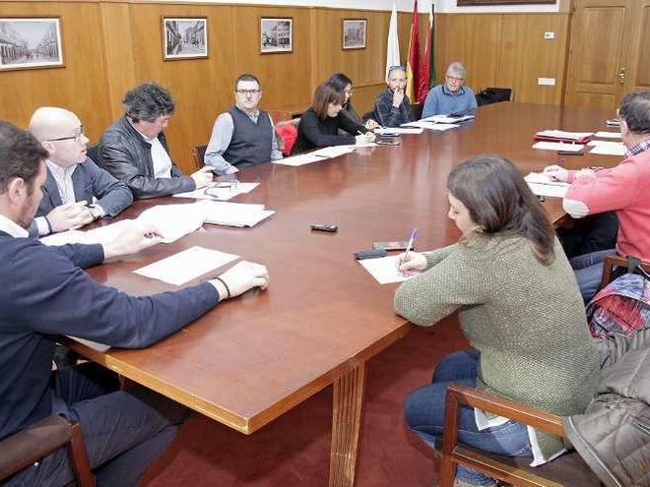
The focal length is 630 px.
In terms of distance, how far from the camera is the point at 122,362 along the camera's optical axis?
1.42m

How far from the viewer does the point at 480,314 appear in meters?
1.53

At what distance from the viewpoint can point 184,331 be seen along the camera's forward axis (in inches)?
61.4

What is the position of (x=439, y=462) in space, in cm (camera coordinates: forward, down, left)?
(166, 58, -30)

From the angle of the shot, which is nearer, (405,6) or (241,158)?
(241,158)

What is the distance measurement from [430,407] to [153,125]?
6.80 feet

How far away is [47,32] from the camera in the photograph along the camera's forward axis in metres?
4.47

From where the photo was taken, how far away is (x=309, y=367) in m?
1.39

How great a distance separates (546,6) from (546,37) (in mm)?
414

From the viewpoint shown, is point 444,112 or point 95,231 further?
point 444,112

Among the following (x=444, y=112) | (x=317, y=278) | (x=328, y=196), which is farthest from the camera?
(x=444, y=112)

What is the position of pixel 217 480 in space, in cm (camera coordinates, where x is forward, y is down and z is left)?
(205, 77, 35)

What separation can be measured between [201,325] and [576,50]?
8.43 m

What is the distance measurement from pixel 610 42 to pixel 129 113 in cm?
730

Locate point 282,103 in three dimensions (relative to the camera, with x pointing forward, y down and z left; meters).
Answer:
(6.87, -1.52, 0.47)

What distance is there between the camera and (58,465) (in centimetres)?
144

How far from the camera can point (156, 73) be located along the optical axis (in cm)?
540

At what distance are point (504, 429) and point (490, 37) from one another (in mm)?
8526

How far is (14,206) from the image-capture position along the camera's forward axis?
1.42 meters

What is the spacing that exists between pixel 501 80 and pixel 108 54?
20.0 ft

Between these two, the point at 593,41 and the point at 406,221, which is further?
the point at 593,41

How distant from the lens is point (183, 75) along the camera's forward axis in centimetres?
569

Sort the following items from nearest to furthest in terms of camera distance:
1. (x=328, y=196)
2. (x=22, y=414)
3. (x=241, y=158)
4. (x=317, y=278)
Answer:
(x=22, y=414) < (x=317, y=278) < (x=328, y=196) < (x=241, y=158)
